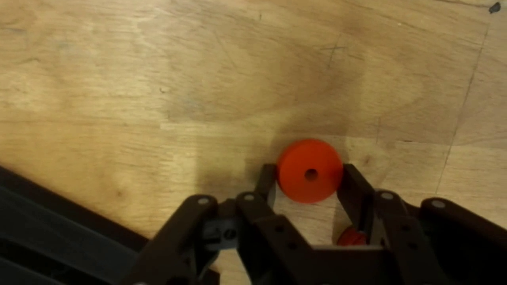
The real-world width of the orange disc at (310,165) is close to 35 millimeters.
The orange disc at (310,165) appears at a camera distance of 154 millimeters.
